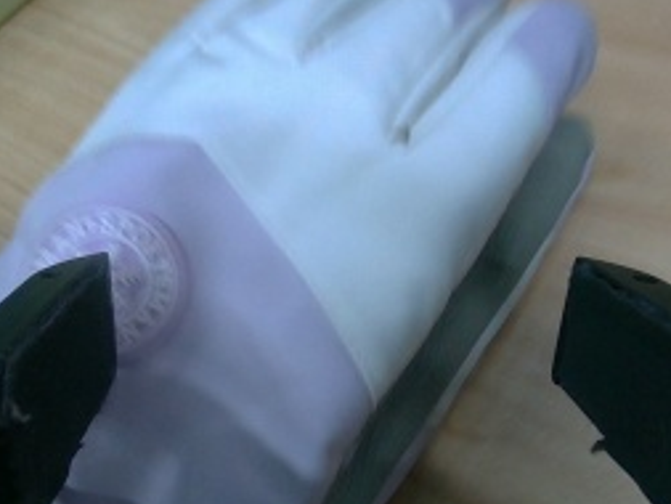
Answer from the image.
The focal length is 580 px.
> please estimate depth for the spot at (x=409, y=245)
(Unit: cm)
11.5 cm
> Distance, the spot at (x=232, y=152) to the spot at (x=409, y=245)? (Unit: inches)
1.6 in
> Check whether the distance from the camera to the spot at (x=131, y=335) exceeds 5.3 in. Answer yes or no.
no
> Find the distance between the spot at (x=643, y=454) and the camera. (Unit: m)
0.080 m
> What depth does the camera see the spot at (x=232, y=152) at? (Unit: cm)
12.0 cm
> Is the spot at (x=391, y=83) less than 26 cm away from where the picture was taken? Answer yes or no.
yes
